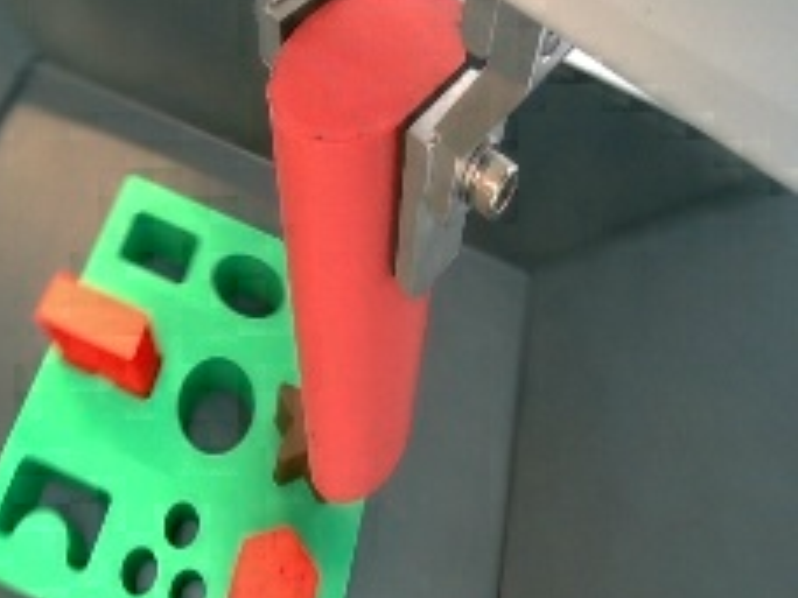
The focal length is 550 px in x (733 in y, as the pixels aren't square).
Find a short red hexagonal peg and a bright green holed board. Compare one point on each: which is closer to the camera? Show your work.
Short red hexagonal peg: at (278, 578), depth ≈ 29.7 cm
Bright green holed board: at (113, 512), depth ≈ 34.3 cm
Depths: 29.7 < 34.3
Closer: short red hexagonal peg
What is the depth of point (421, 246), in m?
0.13
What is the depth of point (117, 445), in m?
0.36
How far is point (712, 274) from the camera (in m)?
0.40
